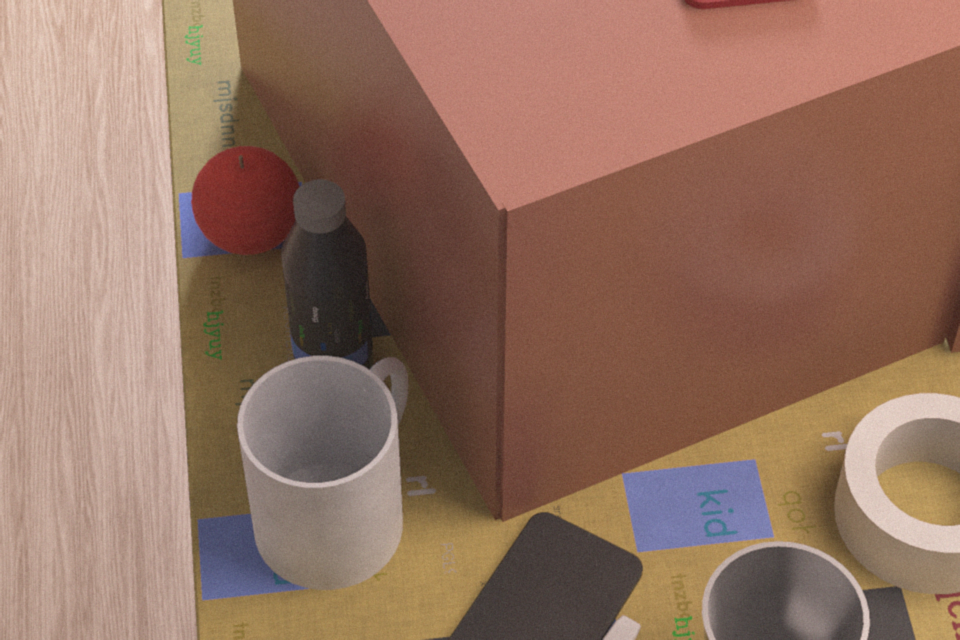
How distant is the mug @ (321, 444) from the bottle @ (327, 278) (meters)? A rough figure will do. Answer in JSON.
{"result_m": 0.1}
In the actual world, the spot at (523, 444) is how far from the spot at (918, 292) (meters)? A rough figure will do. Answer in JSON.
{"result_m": 0.3}
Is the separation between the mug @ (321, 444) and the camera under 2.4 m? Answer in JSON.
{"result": true}
